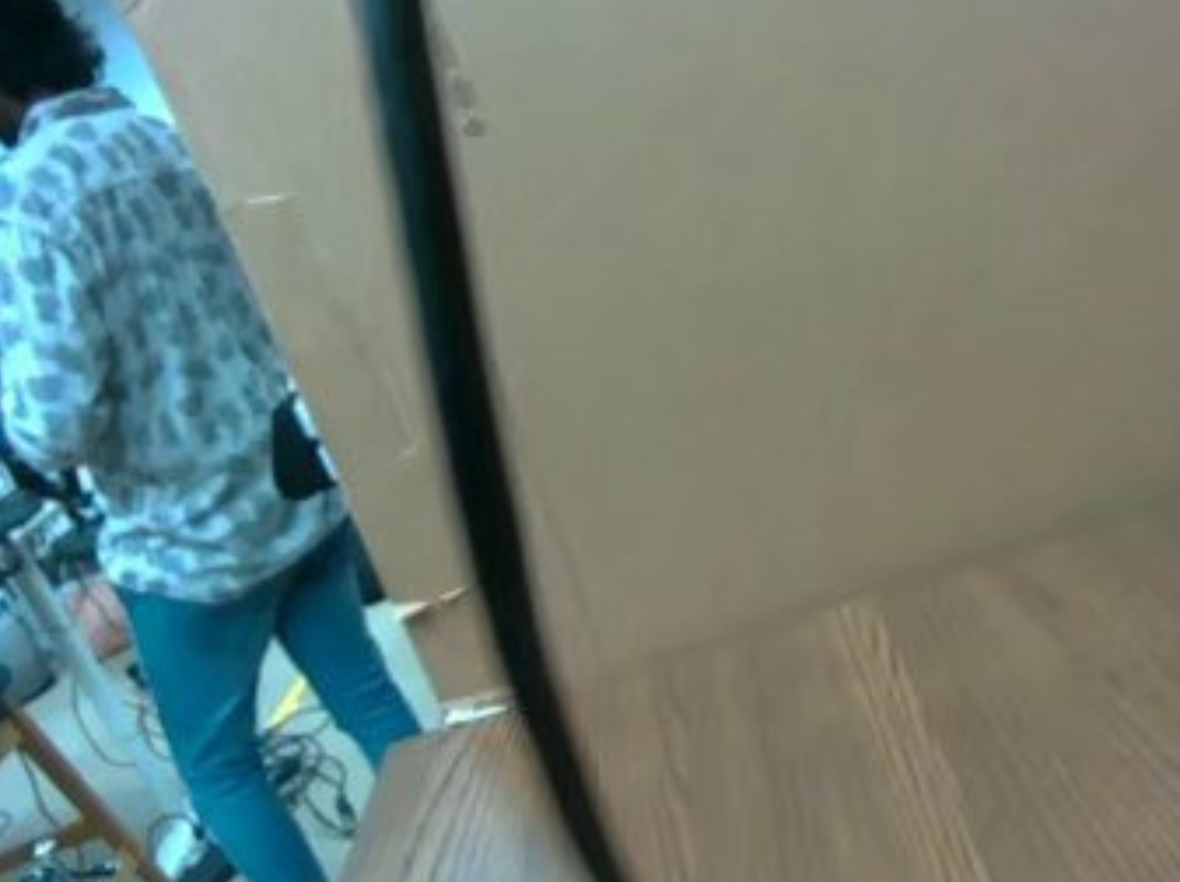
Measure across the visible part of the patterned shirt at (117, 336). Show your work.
Actual span ≈ 69.6 cm
Edges: (25, 124), (230, 596)
Span in the image = √((230 − 25)² + (596 − 124)²) = 515 px
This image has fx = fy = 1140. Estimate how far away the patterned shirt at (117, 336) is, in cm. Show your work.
Depth = focal length × actual span / span in the image = 1140 × 69.6 / 515 = 154.1 cm
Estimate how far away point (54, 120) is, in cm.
150.1
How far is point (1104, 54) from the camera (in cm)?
78.4
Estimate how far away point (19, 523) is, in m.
2.507
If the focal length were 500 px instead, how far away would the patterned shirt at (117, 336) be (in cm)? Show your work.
Depth = focal length × actual span / span in the image = 500 × 69.6 / 515 = 67.6 cm
